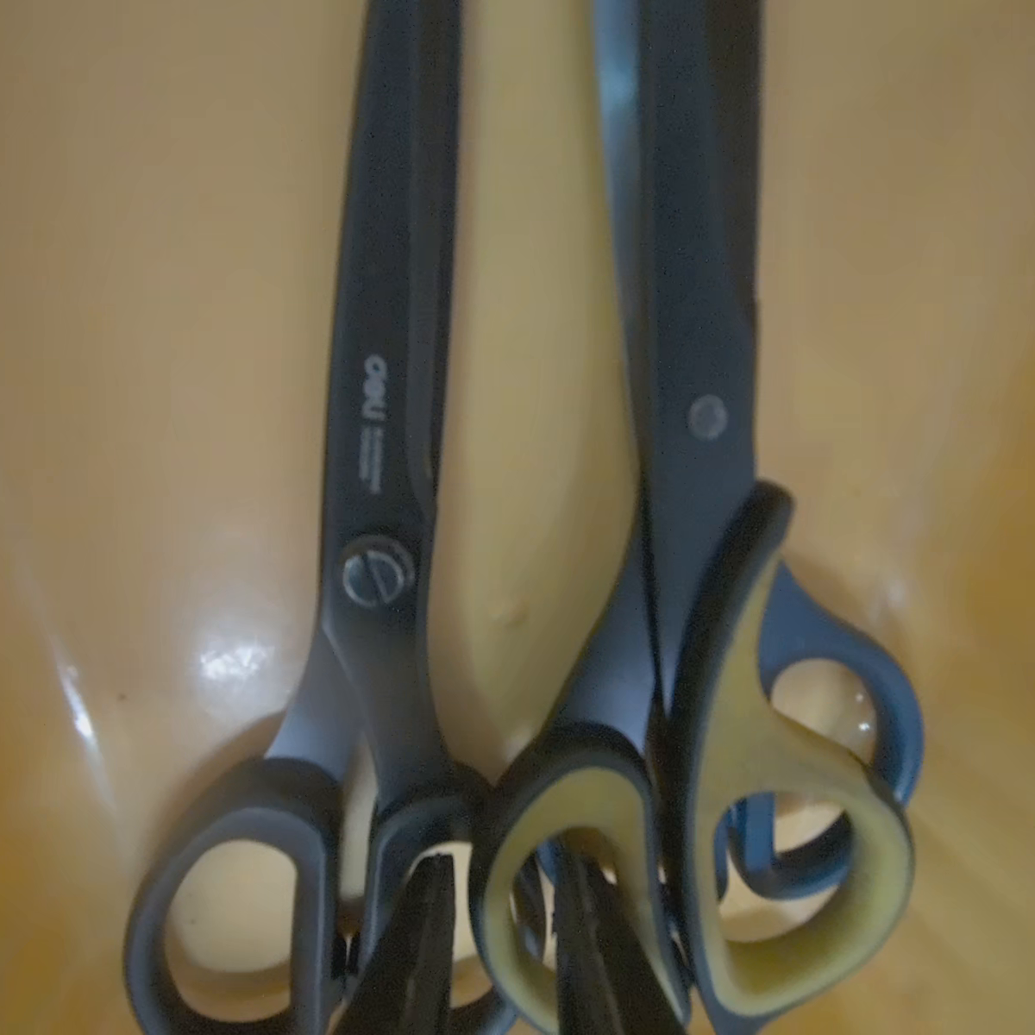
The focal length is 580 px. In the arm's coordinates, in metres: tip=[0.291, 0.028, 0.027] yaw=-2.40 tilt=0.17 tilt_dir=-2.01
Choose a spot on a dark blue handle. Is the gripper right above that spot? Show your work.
Dark blue handle: pixel (862, 662)
Where the gripper would land: (516, 864)
Gap right in the picture ≈ 0.058 m
Gap up in the picture ≈ 0.028 m
Picture right, in the arm's axes = (cos(yaw), sin(yaw)) = (cos(-2.40), sin(-2.40)) = (-0.737, -0.675)
Picture up, in the arm's axes = (-sin(yaw), cos(yaw)) = (0.675, -0.737)
Move = gap right * picture right + gap up * picture up = 0.058 * (-0.737, -0.675) + 0.028 * (0.675, -0.737) = (-0.024, -0.060) m
New position = tip + move = (0.291, 0.028) + (-0.024, -0.060) = (0.267, -0.032) m
Distance to move = sqrt((-0.024)^2 + (-0.060)^2) = 0.065 m
Lined up (within 0.02 m)? 0.065 >= 0.02, so no
